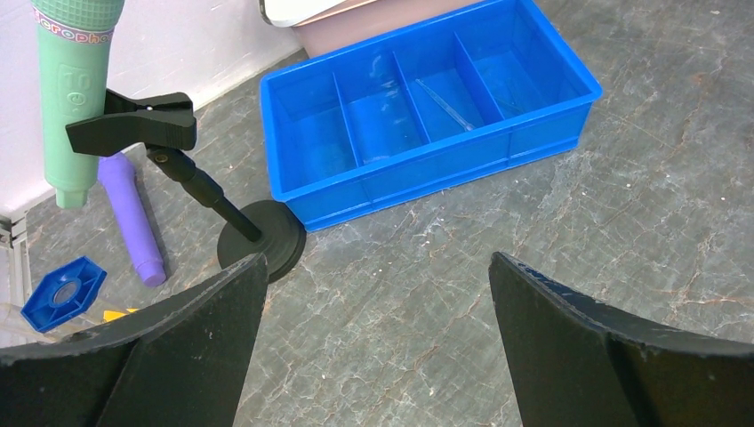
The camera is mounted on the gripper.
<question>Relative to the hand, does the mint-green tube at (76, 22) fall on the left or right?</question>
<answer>left</answer>
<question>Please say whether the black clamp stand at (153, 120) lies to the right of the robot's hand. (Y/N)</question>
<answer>N</answer>
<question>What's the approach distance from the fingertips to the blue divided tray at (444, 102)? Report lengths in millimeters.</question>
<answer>356</answer>
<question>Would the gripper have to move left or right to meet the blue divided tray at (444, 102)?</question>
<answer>right</answer>
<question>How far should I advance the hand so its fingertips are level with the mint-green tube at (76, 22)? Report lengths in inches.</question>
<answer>5.3</answer>
